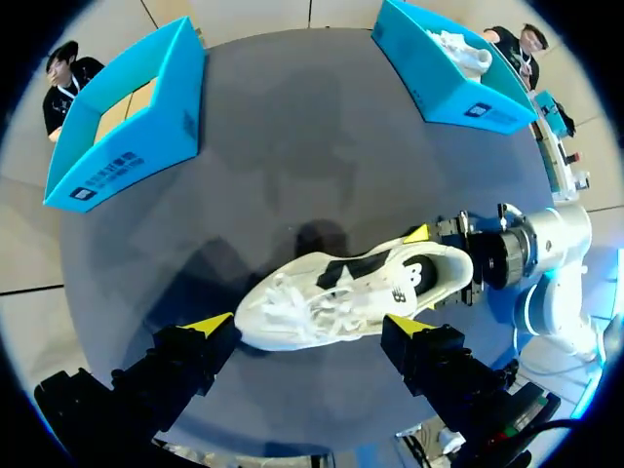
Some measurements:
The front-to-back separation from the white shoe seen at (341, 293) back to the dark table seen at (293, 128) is 8.9 cm.
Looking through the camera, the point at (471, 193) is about 30.1 cm away.
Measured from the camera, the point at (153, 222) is 27.3 cm away.
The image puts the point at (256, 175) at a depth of 28.4 cm.
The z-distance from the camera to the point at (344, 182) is 29.0 cm.
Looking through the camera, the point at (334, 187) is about 28.9 cm away.
